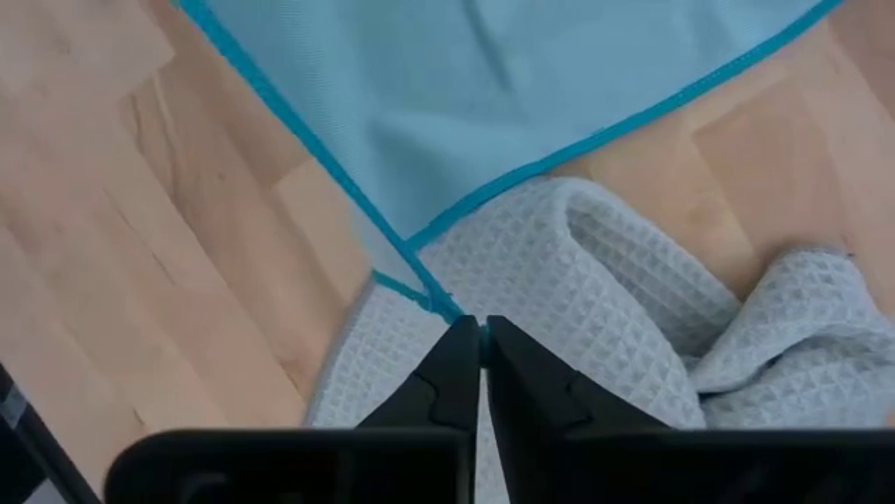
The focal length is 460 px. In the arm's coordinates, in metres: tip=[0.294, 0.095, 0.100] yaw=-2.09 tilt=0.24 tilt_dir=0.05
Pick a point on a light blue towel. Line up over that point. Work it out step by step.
Light blue towel: at (442, 95)
Where the gripper would land: (493, 266)
Offset right in the picture ≈ -0.026 m
Offset up in the picture ≈ 0.075 m
Picture right, in the arm's axes = (cos(yaw), sin(yaw)) = (cos(-2.09), sin(-2.09)) = (-0.496, -0.868)
Picture up, in the arm's axes = (-sin(yaw), cos(yaw)) = (0.868, -0.496)
Move = offset right × picture right + offset up × picture up = -0.026 × (-0.496, -0.868) + 0.075 × (0.868, -0.496) = (0.078, -0.015) m
Target = tip + move = (0.294, 0.095) + (0.078, -0.015) = (0.372, 0.080) m
Distance to move = √(0.078² + (-0.015)²) = 0.079 m
Lined up already (within 0.02 m)? 0.079 ≥ 0.02, so no
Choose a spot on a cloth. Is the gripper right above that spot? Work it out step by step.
Cloth: at (554, 259)
Where the gripper would land: (493, 266)
Offset right in the picture ≈ 0.024 m
Offset up in the picture ≈ 0.007 m
Picture right, in the arm's axes = (cos(yaw), sin(yaw)) = (cos(-2.09), sin(-2.09)) = (-0.496, -0.868)
Picture up, in the arm's axes = (-sin(yaw), cos(yaw)) = (0.868, -0.496)
Move = offset right × picture right + offset up × picture up = 0.024 × (-0.496, -0.868) + 0.007 × (0.868, -0.496) = (-0.006, -0.024) m
Target = tip + move = (0.294, 0.095) + (-0.006, -0.024) = (0.288, 0.071) m
Distance to move = √((-0.006)² + (-0.024)²) = 0.025 m
Lined up (within 0.02 m)? 0.025 ≥ 0.02, so no
